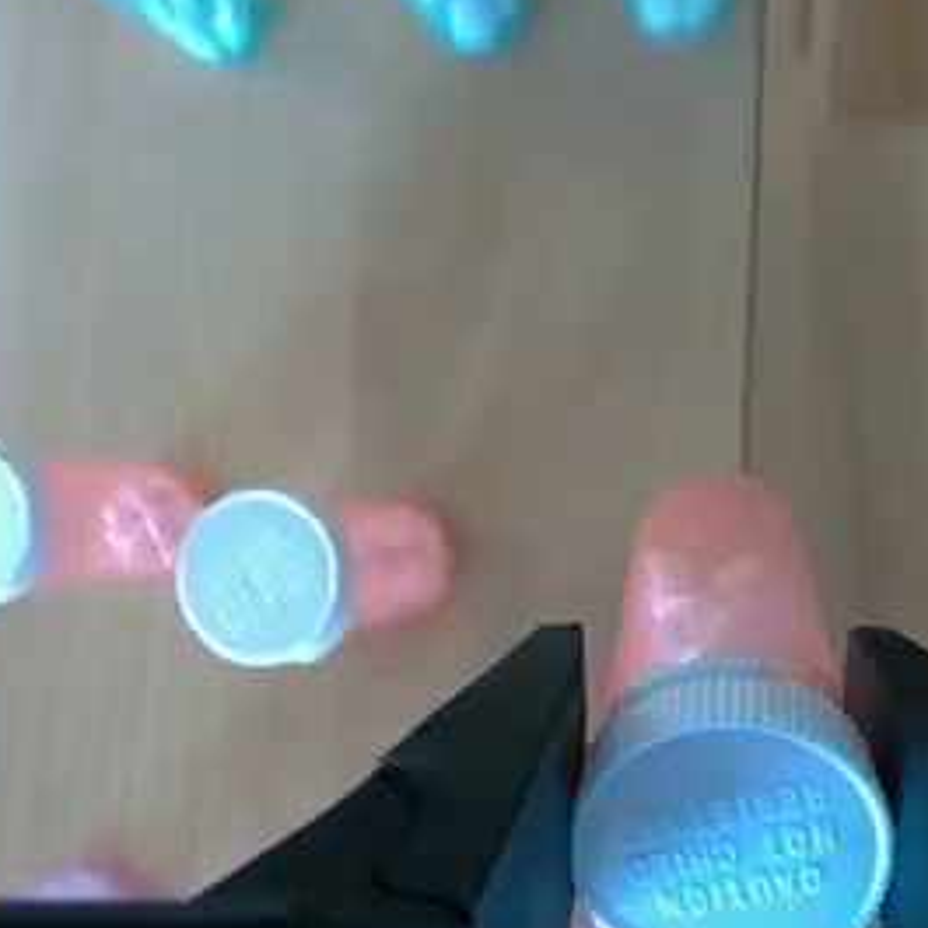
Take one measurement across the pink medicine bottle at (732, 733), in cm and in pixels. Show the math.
Physical span ≈ 2.0 cm
Edge pixels: (607, 718), (868, 750)
Span in pixels = √((868 - 607)² + (750 - 718)²) = 263 px
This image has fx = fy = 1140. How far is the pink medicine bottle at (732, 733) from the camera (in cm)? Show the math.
Depth = focal length · physical span / span in pixels = 1140 · 2.0 / 263 = 8.7 cm
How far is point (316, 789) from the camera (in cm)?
23.4
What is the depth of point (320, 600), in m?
0.172
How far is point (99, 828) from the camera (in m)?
0.243
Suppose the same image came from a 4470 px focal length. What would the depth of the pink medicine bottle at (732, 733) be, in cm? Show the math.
Depth = focal length · physical span / span in pixels = 4470 · 2.0 / 263 = 34.0 cm
